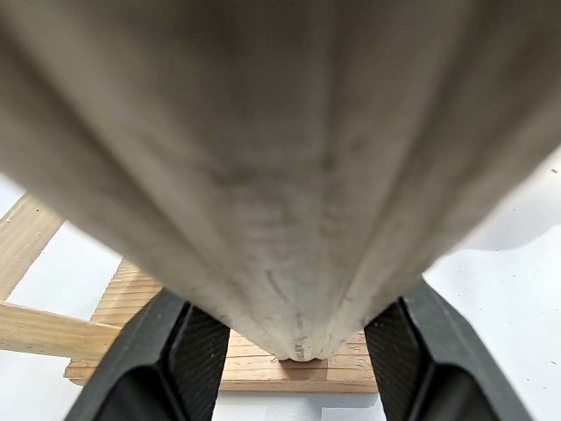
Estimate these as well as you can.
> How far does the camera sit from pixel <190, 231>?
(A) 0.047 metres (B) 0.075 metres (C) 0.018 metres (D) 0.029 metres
A
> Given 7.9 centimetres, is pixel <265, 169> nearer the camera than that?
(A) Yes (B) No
A
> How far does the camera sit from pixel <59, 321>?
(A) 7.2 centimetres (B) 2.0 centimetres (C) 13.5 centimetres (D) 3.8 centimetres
C
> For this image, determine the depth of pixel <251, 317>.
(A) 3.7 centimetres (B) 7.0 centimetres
B
